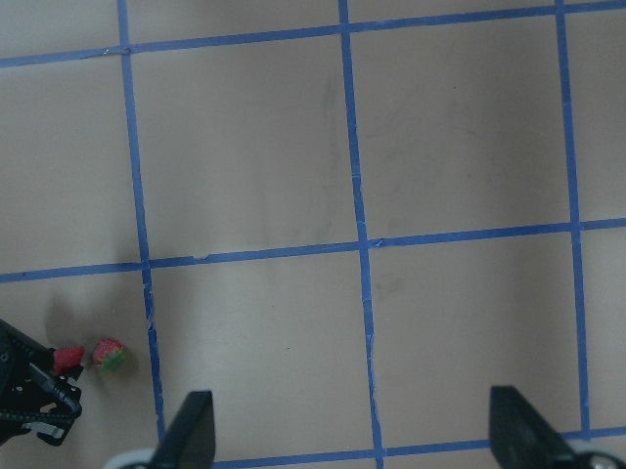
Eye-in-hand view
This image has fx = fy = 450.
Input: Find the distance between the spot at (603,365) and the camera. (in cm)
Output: The spot at (603,365) sits 51.1 cm from the camera.
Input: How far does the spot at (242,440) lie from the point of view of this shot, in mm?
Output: Looking through the camera, the spot at (242,440) is about 516 mm away.
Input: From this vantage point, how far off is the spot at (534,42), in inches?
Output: The z-distance from the camera to the spot at (534,42) is 19.5 in.
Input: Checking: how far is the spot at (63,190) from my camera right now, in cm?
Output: The spot at (63,190) lies at roughly 50.5 cm from the camera.
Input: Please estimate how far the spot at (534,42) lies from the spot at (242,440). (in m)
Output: The distance of the spot at (534,42) from the spot at (242,440) is about 0.550 m.
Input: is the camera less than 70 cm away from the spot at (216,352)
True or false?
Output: true
